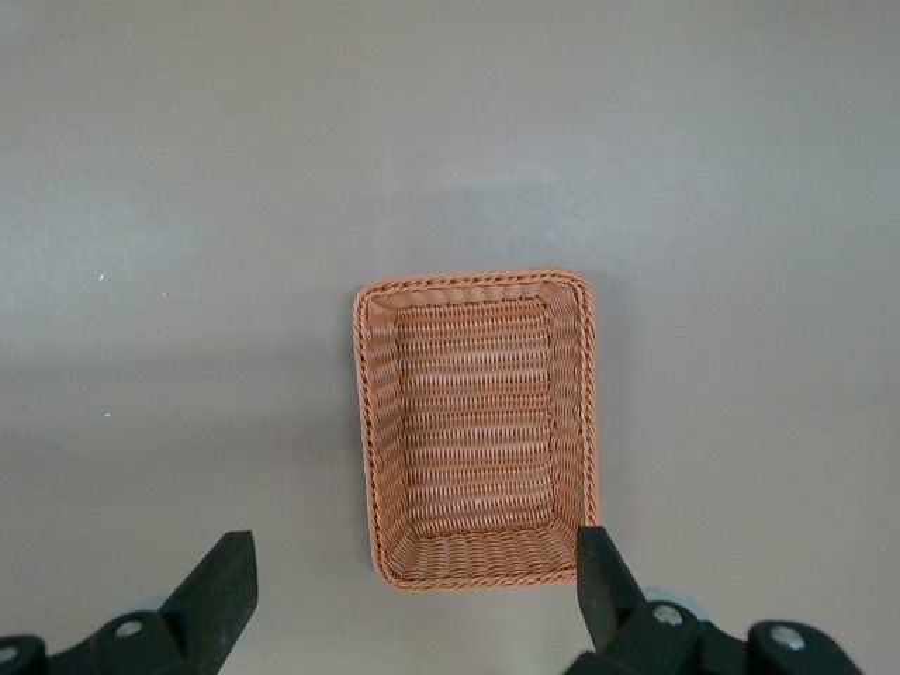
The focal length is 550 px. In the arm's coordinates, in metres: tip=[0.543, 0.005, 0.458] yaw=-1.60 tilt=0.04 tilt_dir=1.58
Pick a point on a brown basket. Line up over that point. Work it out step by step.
Brown basket: pixel (476, 362)
Where the gripper would land: (457, 346)
Offset right in the image ≈ 0.020 m
Offset up in the image ≈ -0.017 m
Image right, in the arm's axes = (cos(yaw), sin(yaw)) = (cos(-1.60), sin(-1.60)) = (-0.029, -1.000)
Image up, in the arm's axes = (-sin(yaw), cos(yaw)) = (1.000, -0.029)
Move = offset right · image right + offset up · image up = 0.020 · (-0.029, -1.000) + (-0.017) · (1.000, -0.029) = (-0.018, -0.020) m
Goal = tip + move = (0.543, 0.005) + (-0.018, -0.020) = (0.525, -0.015) m
Length of the move = √((-0.018)² + (-0.020)²) = 0.027 m
Lined up before moving (within 0.02 m)? 0.027 ≥ 0.02, so no
